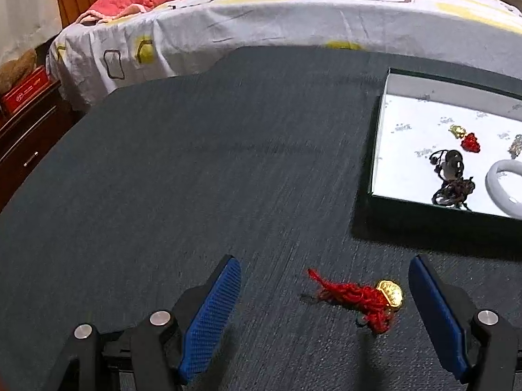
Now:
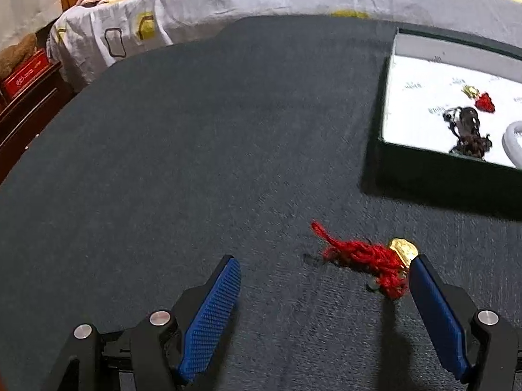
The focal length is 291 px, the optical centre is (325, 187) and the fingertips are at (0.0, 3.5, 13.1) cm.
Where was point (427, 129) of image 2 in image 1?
[414, 173]
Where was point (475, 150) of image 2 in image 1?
[458, 193]
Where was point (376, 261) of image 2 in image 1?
[365, 300]
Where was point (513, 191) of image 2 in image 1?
[493, 232]
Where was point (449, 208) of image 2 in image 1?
[433, 249]
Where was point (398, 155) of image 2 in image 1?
[385, 206]
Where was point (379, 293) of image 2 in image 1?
[367, 328]
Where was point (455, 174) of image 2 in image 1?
[438, 219]
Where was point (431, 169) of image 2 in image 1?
[416, 215]
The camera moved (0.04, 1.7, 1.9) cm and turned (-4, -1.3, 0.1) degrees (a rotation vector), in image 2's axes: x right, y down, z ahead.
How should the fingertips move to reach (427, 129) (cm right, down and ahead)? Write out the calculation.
Same point in image 1: (414, 173)
Lens distortion: too large to triangulate
Estimated depth ≈ 21.9 cm
Right of the camera ≈ 8.1 cm
Down from the camera ≈ -4.6 cm
Offset = (right, down, depth) − fingertips = (8.1, -4.6, 21.9) − (0.0, 3.5, 13.1) = (8.1, -8.1, 8.8) cm
Between the fingers? no
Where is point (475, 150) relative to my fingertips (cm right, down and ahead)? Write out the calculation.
Same point in image 1: (458, 193)
Lens distortion: too large to triangulate
Estimated depth ≈ 19.3 cm
Right of the camera ≈ 11.1 cm
Down from the camera ≈ -2.8 cm
Offset = (right, down, depth) − fingertips = (11.1, -2.8, 19.3) − (0.0, 3.5, 13.1) = (11.1, -6.3, 6.2) cm
Between the fingers? no
